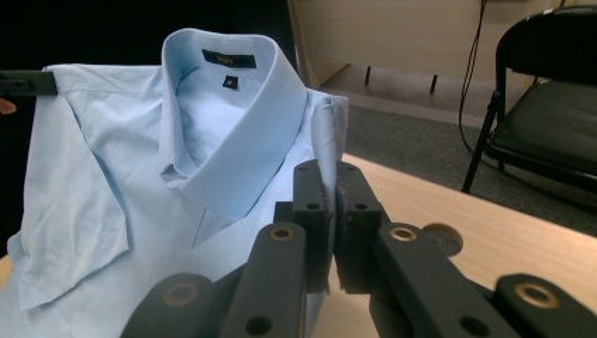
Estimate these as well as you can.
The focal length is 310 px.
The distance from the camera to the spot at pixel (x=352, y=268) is 8.1 cm.
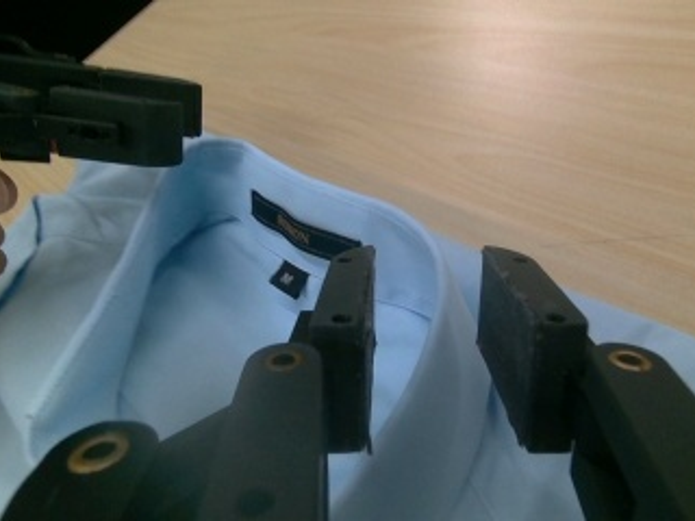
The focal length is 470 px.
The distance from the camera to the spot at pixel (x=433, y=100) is 24.1 cm.
